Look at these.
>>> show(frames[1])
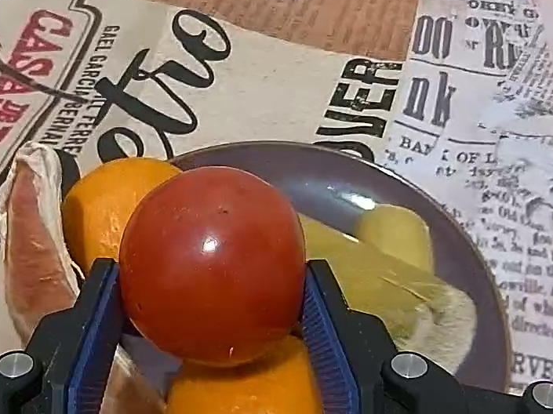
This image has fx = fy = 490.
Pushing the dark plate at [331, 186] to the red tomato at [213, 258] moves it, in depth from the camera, closer
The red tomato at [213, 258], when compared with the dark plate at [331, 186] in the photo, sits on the left.
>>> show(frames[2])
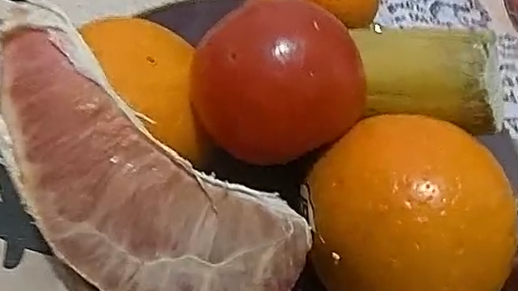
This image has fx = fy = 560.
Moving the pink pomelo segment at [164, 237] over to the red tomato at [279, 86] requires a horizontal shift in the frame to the right.
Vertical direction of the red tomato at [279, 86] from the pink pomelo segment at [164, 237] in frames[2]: up
